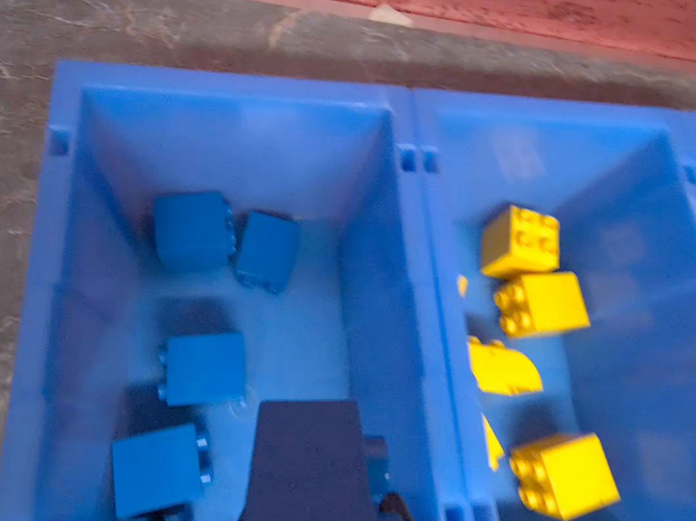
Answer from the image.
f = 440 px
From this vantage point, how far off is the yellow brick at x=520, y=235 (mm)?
270mm
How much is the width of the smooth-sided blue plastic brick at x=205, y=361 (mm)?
40mm
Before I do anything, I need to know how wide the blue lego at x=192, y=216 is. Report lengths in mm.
43mm
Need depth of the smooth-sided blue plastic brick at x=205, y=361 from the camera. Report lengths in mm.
231mm
